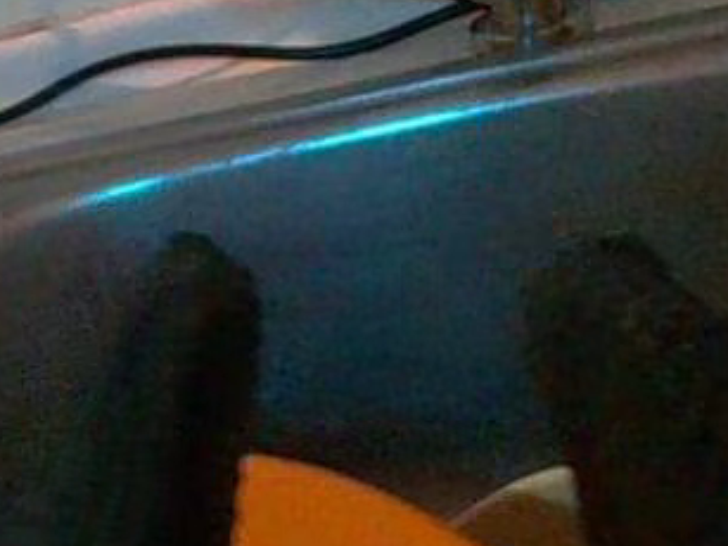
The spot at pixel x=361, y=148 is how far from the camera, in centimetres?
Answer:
Around 33.7 centimetres.
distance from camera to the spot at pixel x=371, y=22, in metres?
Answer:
Around 0.391 metres.
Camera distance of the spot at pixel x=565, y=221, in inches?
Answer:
Around 13.3 inches.
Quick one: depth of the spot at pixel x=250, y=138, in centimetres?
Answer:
Around 35.0 centimetres.
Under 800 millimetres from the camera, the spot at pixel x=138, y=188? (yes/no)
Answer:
Yes.
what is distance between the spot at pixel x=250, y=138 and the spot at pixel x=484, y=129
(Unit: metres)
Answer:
Around 0.086 metres.
